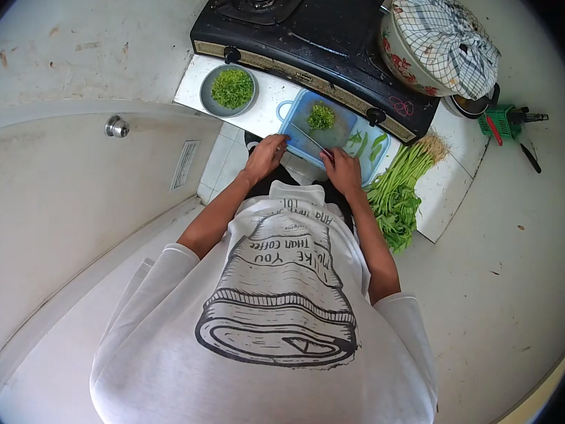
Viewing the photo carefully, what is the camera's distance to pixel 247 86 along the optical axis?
53.6cm

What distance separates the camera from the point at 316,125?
1.860 ft

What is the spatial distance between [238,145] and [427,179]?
117.9 cm

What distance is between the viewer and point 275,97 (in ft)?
1.905

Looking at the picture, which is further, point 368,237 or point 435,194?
point 435,194

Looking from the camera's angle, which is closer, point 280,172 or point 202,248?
point 202,248

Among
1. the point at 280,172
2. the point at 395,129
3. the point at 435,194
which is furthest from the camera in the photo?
the point at 280,172

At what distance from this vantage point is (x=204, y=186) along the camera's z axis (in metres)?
1.560

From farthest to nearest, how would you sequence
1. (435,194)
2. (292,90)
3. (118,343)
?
(435,194) → (292,90) → (118,343)

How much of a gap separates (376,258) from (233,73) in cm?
60.0

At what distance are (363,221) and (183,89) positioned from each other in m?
0.672

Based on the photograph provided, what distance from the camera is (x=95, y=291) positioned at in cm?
60.0

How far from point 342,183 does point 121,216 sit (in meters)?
0.883

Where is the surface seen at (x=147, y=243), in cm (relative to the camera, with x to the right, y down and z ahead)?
(-69.4, 16.0, 95.6)

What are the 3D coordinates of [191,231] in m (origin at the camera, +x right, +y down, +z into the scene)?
(-0.172, 0.036, 0.385)

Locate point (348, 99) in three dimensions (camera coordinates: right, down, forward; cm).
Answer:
(17.7, -29.7, 50.1)

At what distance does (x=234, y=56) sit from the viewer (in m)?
0.487

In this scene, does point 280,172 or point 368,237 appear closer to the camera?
point 368,237

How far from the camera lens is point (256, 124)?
2.018ft

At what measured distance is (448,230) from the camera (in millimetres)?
652

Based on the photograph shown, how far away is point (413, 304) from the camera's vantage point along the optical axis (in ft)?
1.030

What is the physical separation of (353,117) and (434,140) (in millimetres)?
260

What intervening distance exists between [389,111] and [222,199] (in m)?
0.469
